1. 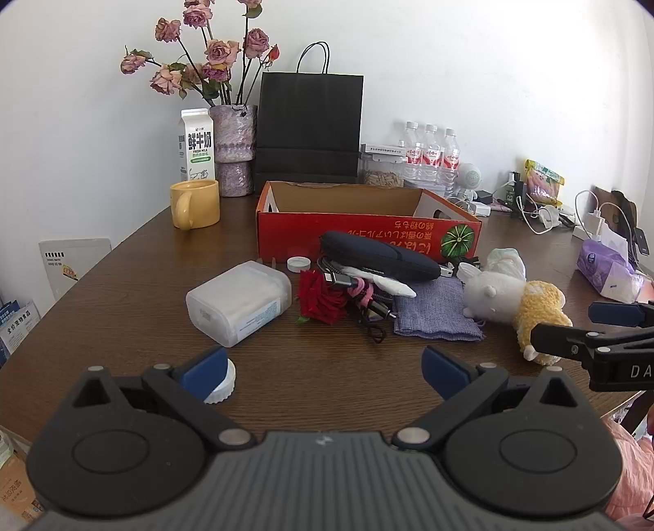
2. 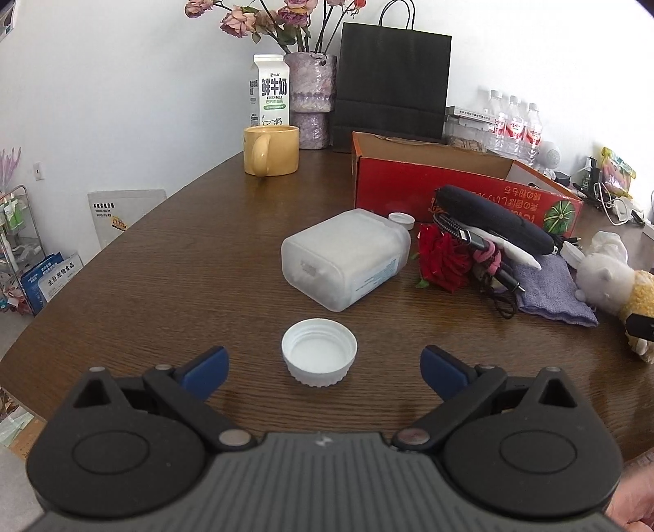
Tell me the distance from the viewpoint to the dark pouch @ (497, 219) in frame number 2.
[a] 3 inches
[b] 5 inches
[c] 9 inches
c
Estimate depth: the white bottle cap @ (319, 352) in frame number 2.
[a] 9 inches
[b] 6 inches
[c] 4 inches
b
